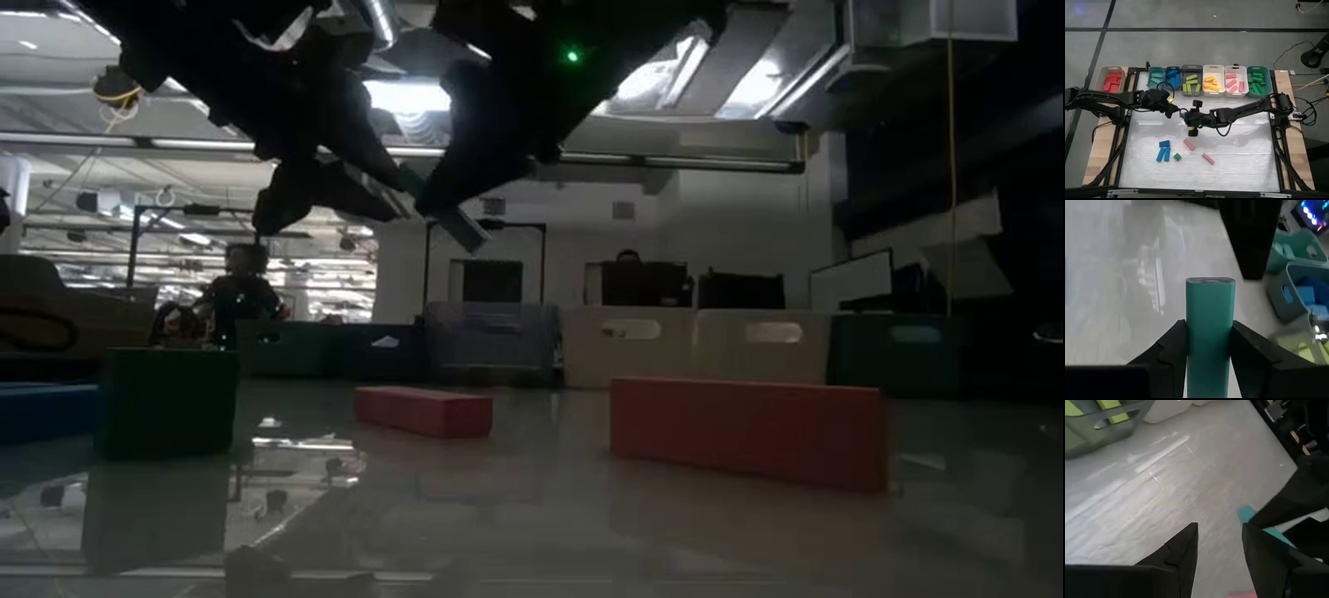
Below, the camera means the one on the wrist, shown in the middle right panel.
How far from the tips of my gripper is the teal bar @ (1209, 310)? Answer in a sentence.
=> The teal bar @ (1209, 310) sits 25 mm from the gripper's fingertips.
